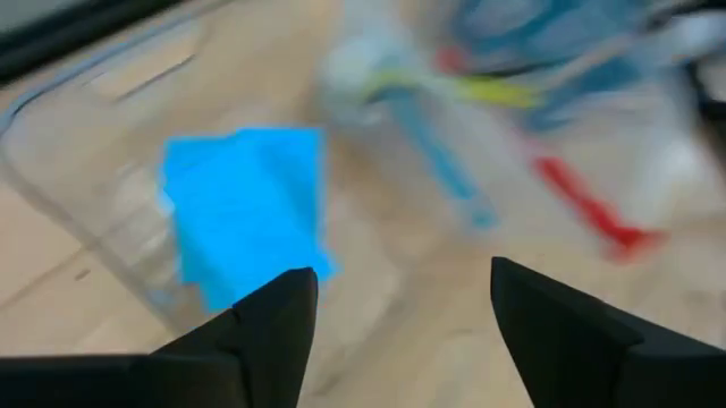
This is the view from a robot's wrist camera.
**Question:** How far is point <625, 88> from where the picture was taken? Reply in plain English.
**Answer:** That's 34.8 cm.

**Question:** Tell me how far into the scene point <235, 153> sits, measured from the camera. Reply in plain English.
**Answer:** Looks like 25.7 cm.

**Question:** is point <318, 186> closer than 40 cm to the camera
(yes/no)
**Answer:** Yes

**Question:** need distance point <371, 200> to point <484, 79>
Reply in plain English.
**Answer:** Looks like 14.1 cm.

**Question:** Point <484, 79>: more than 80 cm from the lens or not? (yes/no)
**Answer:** No

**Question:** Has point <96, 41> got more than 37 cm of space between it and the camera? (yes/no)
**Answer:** No

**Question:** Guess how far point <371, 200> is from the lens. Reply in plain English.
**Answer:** Its depth is about 32.0 cm.

